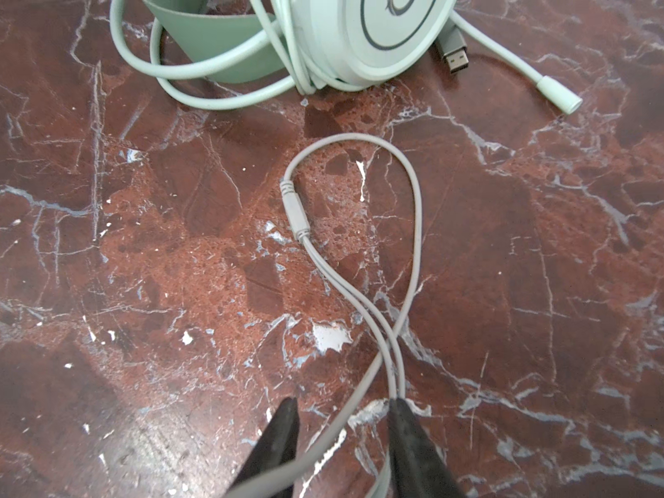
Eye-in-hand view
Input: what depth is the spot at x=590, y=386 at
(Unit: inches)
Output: 5.4
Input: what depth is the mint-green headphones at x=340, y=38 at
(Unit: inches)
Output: 5.7
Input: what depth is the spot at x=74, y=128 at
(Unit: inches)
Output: 8.0
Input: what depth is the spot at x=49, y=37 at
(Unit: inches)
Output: 9.1
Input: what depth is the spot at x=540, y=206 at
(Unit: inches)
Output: 6.5
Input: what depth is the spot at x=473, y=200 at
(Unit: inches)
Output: 6.6
